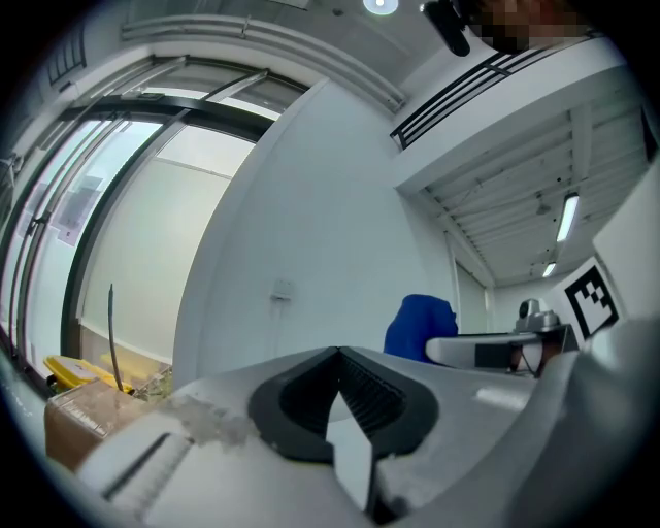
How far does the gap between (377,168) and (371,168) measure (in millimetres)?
106

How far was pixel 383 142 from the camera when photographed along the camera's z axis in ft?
5.048

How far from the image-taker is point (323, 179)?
89.1 cm

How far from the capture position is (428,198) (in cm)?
149.9

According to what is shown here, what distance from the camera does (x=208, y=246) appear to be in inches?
19.63

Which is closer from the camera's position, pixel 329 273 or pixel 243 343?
pixel 243 343

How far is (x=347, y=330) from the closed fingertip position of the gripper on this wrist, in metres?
0.681

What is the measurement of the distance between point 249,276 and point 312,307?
0.991 ft

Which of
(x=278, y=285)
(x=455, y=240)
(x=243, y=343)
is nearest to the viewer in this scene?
(x=243, y=343)

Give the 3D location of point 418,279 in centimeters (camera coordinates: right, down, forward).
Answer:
(68.4, 10.6, 116.9)

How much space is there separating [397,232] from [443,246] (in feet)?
3.317

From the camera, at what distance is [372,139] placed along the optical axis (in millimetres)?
1421

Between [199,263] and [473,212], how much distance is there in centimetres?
273.6

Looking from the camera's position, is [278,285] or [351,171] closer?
[278,285]

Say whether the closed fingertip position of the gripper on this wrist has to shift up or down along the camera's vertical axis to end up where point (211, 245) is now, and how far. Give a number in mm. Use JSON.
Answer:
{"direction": "up", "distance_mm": 135}

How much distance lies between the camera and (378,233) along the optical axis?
3.388 feet

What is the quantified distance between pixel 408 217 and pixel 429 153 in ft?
1.982

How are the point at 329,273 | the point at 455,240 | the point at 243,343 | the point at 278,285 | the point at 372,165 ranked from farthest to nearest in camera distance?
the point at 455,240, the point at 372,165, the point at 329,273, the point at 278,285, the point at 243,343

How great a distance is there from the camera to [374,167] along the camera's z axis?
4.111ft

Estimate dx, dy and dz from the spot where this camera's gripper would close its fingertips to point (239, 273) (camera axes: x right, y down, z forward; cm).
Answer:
(-37.5, -2.7, 44.3)

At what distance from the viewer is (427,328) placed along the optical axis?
0.130 m

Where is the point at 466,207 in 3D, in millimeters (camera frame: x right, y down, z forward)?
(1719, -769, 1579)

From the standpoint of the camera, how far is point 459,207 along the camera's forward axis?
5.319 ft

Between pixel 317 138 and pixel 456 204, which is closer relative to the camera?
pixel 317 138

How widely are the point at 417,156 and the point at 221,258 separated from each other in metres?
1.662

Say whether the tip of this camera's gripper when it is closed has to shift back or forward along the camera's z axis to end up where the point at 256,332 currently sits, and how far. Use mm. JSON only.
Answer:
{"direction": "forward", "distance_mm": 424}

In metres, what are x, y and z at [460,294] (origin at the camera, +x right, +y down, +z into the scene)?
(2.095, 0.455, 2.138)
